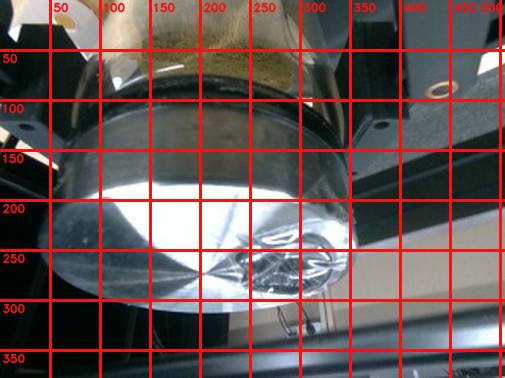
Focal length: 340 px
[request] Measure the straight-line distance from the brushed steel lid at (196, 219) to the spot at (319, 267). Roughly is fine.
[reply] 3 cm
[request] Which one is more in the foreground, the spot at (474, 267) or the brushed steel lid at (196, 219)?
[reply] the brushed steel lid at (196, 219)
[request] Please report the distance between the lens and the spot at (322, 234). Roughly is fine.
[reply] 6 cm
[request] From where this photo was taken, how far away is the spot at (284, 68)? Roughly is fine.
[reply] 7 cm
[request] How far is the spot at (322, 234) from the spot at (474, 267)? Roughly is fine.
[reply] 150 cm
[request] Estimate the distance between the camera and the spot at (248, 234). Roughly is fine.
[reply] 6 cm
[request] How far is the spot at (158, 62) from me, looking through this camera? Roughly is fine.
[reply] 6 cm
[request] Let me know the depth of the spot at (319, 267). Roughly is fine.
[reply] 7 cm
